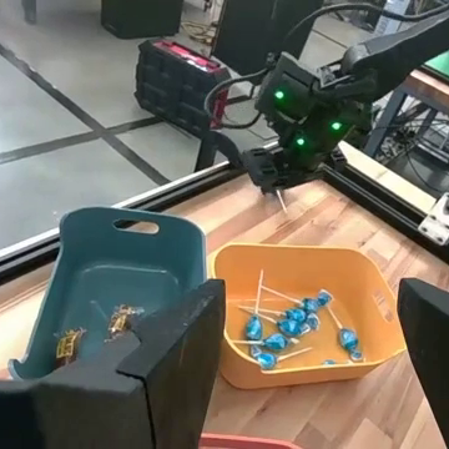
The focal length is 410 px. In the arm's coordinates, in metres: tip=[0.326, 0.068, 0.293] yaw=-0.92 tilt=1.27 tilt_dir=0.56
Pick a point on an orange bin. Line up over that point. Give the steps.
Orange bin: at (379, 306)
Where the gripper would land: below the picture
Error right in the picture ~ 0.180 m
Error up in the picture ~ 0.241 m
Picture right, in the arm's axes = (cos(yaw), sin(yaw)) = (cos(-0.92), sin(-0.92)) = (0.606, -0.796)
Picture up, in the arm's axes = (-sin(yaw), cos(yaw)) = (0.796, 0.606)
Move = error right * picture right + error up * picture up = 0.180 * (0.606, -0.796) + 0.241 * (0.796, 0.606) = (0.301, 0.003) m
Target = tip + move = (0.326, 0.068) + (0.301, 0.003) = (0.627, 0.071) m
Length of the move = sqrt(0.301**2 + 0.003**2) = 0.301 m
Lined up to begin with (within 0.02 m)? 0.301 >= 0.02, so no
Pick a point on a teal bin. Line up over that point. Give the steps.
Teal bin: at (84, 270)
Where the gripper would land: below the picture
Error right in the picture ~ -0.153 m
Error up in the picture ~ 0.247 m
Picture right, in the arm's axes = (cos(yaw), sin(yaw)) = (cos(-0.92), sin(-0.92)) = (0.606, -0.796)
Picture up, in the arm's axes = (-sin(yaw), cos(yaw)) = (0.796, 0.606)
Move = error right * picture right + error up * picture up = -0.153 * (0.606, -0.796) + 0.247 * (0.796, 0.606) = (0.104, 0.271) m
Target = tip + move = (0.326, 0.068) + (0.104, 0.271) = (0.430, 0.339) m
Length of the move = sqrt(0.104**2 + 0.271**2) = 0.290 m
Lined up to begin with (within 0.02 m)? 0.290 >= 0.02, so no
